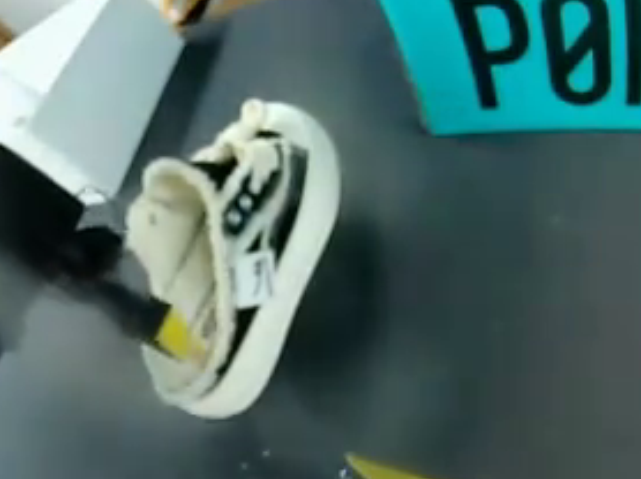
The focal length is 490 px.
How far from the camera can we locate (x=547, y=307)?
0.285 m

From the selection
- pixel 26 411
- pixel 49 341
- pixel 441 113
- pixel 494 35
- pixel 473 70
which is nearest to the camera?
pixel 494 35

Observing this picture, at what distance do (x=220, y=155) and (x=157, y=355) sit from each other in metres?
0.152

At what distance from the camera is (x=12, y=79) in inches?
28.56

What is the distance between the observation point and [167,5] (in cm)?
204.4

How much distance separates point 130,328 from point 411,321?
0.180 meters

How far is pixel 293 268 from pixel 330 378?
0.267 ft

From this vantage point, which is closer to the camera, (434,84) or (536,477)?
(536,477)

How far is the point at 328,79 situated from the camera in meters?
0.478

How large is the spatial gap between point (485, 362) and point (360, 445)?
0.092 meters

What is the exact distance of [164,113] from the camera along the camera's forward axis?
57.5 centimetres

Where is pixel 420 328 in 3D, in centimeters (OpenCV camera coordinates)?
(6.7, 5.5, 31.1)

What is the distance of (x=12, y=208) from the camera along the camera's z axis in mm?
205

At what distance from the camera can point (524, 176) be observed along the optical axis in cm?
33.8

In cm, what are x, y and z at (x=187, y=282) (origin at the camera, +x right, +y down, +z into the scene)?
(-9.1, 2.9, 32.6)

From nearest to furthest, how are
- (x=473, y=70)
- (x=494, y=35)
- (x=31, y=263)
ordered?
(x=31, y=263)
(x=494, y=35)
(x=473, y=70)

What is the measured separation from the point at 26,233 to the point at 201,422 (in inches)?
7.63

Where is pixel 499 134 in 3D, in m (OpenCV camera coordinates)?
(0.146, -0.083, 0.364)

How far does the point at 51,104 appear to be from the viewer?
0.446m

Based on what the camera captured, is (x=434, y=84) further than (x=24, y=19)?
No

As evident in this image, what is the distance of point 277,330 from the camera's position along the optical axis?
328 mm

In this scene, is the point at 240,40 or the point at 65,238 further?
the point at 240,40

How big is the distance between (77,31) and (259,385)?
0.618 m
